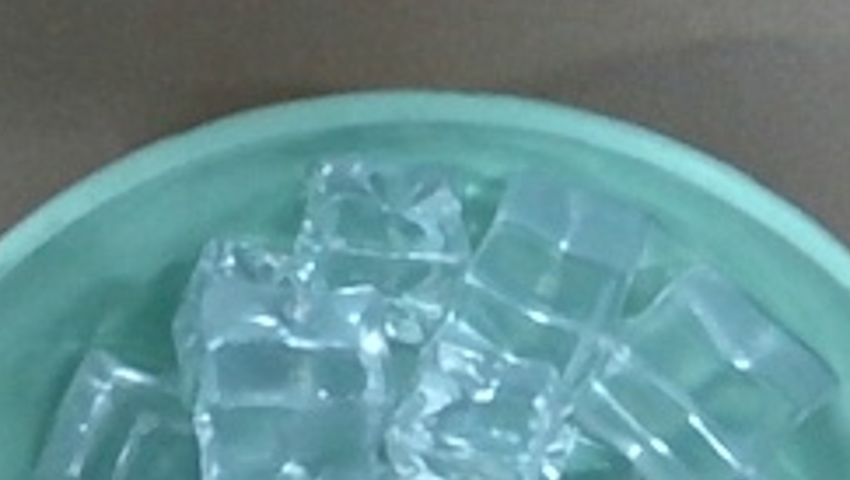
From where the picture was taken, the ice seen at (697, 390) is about 17.2cm away.
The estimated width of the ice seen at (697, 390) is 2.6cm.
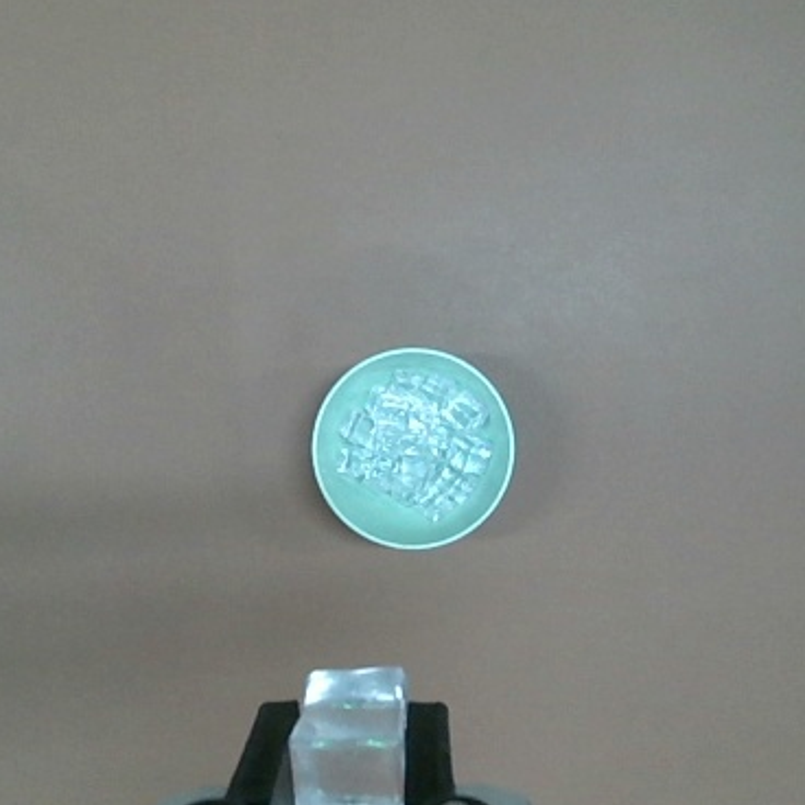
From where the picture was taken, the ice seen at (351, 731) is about 13.9cm away.
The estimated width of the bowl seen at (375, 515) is 13.6cm.
